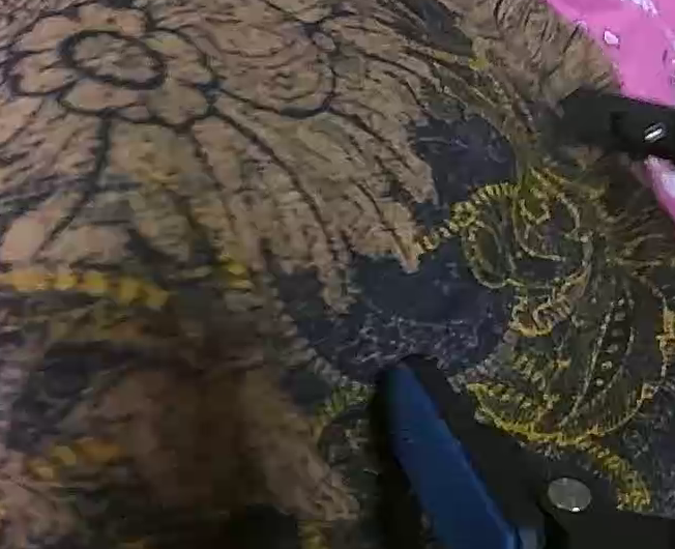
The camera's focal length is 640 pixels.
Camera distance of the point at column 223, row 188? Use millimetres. 103 mm.
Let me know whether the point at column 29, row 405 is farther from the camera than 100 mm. No.
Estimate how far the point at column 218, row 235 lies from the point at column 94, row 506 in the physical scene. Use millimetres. 47 mm.
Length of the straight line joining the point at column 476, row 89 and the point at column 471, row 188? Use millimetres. 36 mm.
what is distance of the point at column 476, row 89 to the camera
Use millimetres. 171 mm.
